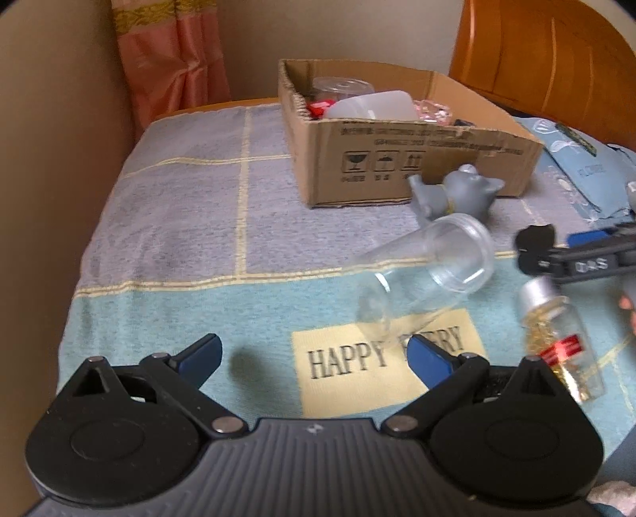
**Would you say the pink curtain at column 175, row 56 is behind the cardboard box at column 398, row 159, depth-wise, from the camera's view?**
yep

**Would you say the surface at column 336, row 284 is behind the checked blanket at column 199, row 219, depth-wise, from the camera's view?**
nope

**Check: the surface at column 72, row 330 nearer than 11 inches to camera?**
yep

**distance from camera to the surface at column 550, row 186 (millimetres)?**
311 millimetres

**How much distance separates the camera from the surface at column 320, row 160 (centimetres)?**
20.2 centimetres

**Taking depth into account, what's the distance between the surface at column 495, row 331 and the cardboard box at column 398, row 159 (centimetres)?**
14.7 centimetres

